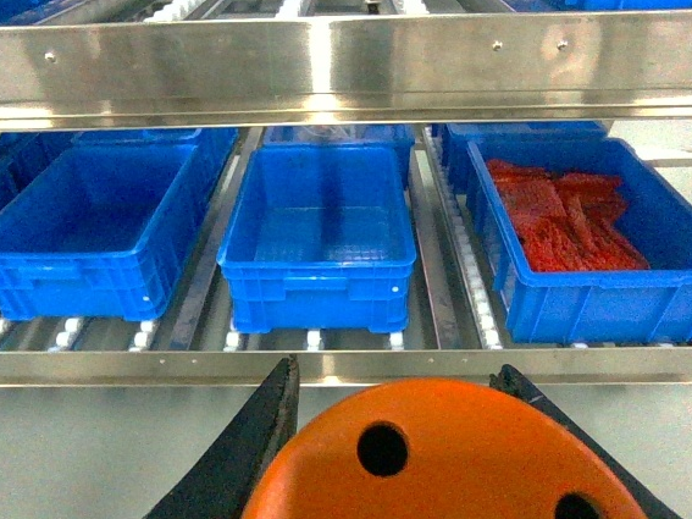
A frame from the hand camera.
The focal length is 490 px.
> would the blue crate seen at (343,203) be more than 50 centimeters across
No
